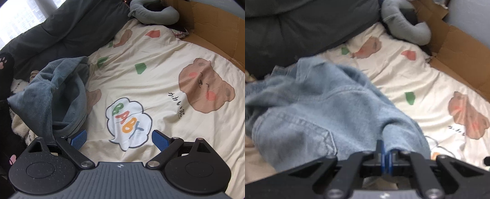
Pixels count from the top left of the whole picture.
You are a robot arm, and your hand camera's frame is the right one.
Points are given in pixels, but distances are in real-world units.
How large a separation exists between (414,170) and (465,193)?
30mm

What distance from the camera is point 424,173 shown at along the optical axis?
7.1 cm

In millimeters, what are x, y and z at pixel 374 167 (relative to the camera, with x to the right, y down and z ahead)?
(3, 39, 92)

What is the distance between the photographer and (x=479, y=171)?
64 mm

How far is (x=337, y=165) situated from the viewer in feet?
0.291

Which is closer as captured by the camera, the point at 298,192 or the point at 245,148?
the point at 298,192

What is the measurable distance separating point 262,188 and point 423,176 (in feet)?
0.237

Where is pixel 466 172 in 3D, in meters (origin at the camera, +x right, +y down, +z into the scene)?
(0.050, 0.038, 0.069)

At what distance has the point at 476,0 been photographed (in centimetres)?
40.7

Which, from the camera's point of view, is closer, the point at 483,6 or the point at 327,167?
the point at 327,167

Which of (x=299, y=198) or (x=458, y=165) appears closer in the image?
(x=299, y=198)

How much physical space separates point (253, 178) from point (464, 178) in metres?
0.351

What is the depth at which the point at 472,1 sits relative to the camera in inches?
16.32

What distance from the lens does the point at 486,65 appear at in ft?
1.654

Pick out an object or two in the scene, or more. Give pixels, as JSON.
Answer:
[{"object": "cream bear-print sheet", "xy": [431, 85]}, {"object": "grey neck pillow", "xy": [404, 21]}, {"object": "dark grey duvet", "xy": [283, 0]}]

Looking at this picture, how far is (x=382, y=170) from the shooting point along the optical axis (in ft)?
0.311

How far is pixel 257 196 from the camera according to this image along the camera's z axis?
4.8 cm

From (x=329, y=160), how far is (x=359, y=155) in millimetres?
18
